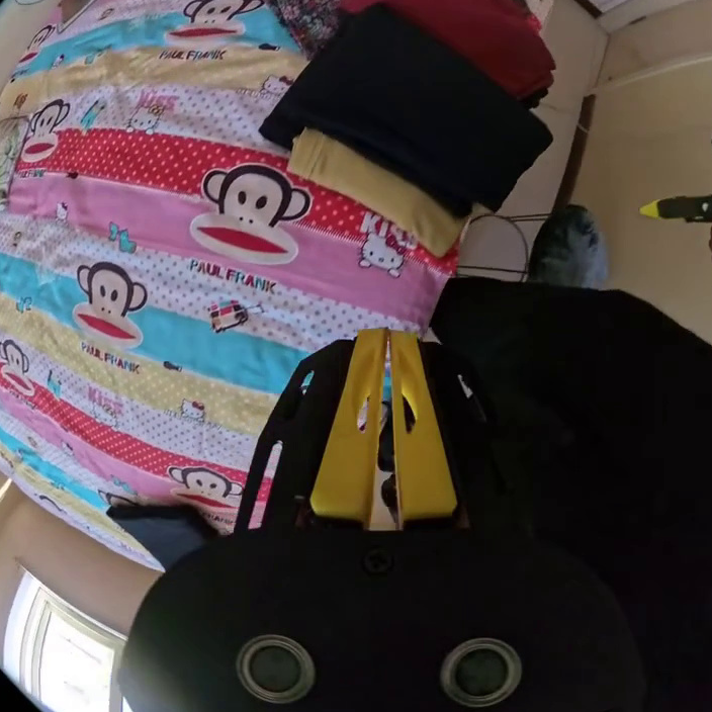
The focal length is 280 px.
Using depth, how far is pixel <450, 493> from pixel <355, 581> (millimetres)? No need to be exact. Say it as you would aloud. thirty-one millimetres
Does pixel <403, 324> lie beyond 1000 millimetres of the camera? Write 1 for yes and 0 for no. 0
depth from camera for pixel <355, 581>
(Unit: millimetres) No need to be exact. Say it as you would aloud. forty-five millimetres
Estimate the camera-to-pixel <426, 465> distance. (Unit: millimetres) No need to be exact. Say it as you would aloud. seventy-one millimetres
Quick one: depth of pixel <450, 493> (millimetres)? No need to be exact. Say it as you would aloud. sixty-three millimetres
